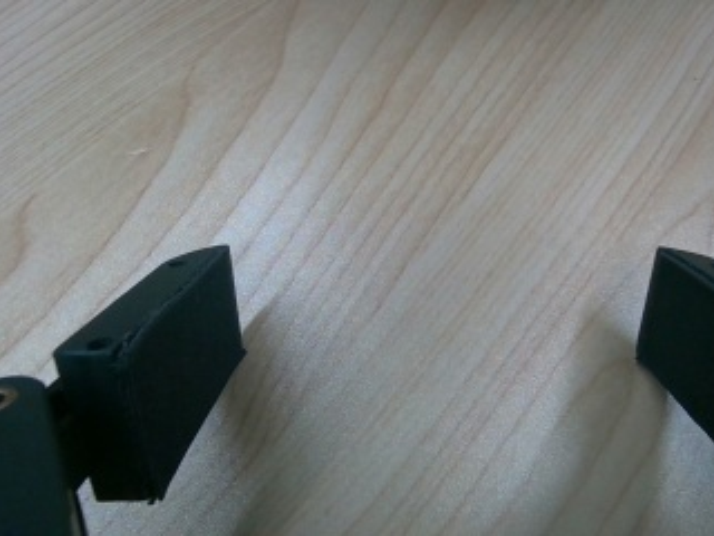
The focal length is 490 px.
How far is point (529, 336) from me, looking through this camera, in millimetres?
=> 99
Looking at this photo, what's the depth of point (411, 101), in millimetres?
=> 129
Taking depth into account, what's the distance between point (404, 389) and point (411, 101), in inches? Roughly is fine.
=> 3
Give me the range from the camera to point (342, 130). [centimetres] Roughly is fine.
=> 13
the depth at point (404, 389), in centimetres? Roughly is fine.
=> 10
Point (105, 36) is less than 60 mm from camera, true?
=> Nope.
